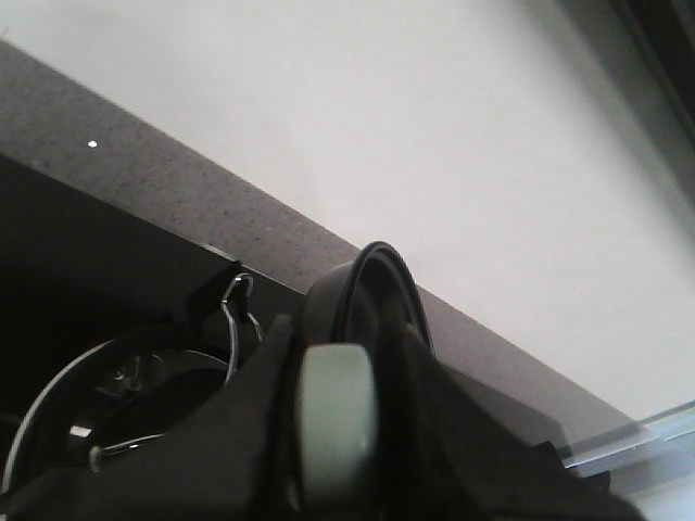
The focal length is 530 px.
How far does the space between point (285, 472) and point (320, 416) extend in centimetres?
1.0

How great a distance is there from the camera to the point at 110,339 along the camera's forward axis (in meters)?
0.295

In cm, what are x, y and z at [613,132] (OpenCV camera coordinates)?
(23.8, -9.3, 48.3)

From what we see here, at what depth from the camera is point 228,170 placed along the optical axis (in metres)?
0.463

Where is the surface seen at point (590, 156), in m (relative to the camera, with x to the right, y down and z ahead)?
(0.227, -0.075, 0.502)

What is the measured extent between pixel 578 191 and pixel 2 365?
49.7 centimetres

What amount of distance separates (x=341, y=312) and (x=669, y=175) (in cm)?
51.8

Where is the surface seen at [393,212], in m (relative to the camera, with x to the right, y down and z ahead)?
(0.045, -0.024, 0.530)

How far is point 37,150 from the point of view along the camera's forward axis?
1.079 feet

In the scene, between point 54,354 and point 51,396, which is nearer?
point 51,396

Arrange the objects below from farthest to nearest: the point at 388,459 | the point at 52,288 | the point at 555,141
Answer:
the point at 555,141, the point at 52,288, the point at 388,459

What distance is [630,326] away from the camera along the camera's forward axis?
76.4 cm

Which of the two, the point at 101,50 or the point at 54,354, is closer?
the point at 54,354

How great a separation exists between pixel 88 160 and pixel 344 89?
7.52 inches

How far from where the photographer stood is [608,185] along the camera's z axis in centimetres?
53.5

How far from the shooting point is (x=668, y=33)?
348mm

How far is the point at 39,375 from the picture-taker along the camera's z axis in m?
0.257

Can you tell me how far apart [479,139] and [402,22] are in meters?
0.136

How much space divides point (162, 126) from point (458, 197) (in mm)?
279

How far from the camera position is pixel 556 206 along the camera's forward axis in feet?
1.812

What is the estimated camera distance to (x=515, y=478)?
0.064 metres

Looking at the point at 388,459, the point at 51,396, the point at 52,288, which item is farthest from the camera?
the point at 52,288

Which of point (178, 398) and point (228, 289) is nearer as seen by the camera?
point (178, 398)
